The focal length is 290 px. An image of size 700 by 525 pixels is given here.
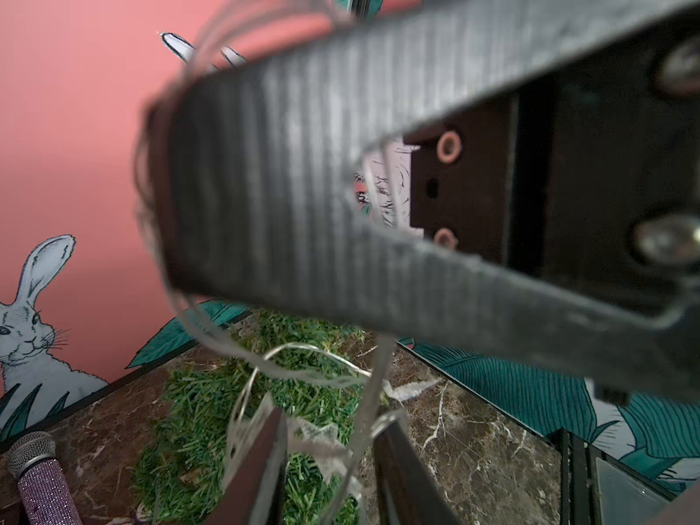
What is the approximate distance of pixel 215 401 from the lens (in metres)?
0.212

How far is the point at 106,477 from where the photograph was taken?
1.348 feet

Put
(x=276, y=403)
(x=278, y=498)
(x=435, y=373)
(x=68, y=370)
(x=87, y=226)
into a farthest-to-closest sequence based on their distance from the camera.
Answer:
1. (x=435, y=373)
2. (x=68, y=370)
3. (x=87, y=226)
4. (x=276, y=403)
5. (x=278, y=498)

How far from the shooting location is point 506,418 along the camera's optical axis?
685 mm

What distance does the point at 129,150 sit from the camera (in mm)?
428

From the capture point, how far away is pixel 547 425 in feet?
2.349

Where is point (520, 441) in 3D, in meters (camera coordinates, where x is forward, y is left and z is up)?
(0.644, -0.349, -0.345)

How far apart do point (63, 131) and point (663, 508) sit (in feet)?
3.753

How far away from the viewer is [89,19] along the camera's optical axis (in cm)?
33.9

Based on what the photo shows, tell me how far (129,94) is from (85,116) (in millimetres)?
66

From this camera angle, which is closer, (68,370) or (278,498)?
(278,498)

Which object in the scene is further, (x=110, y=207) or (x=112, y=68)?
(x=110, y=207)

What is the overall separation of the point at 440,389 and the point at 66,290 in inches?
29.37

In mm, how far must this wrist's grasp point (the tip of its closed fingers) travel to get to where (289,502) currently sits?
152

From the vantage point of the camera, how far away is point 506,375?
73.2 centimetres

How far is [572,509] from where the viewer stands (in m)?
0.553

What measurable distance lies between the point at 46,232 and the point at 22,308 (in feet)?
0.366

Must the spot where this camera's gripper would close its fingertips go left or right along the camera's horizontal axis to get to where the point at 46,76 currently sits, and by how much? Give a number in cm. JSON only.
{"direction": "left", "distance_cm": 36.3}

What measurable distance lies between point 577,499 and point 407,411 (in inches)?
12.30

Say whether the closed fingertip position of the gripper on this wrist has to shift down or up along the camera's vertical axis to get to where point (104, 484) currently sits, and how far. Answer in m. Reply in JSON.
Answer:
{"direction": "down", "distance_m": 0.251}

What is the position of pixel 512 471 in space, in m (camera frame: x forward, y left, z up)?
(0.583, -0.301, -0.366)

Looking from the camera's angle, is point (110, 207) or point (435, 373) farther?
point (435, 373)

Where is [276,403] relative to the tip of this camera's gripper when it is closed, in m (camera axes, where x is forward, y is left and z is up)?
(0.113, 0.046, -0.046)

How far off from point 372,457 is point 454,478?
149 mm

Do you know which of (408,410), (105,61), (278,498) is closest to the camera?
(278,498)

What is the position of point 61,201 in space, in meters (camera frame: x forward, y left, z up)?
(0.381, 0.406, 0.081)

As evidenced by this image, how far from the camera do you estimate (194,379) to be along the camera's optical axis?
0.213 metres
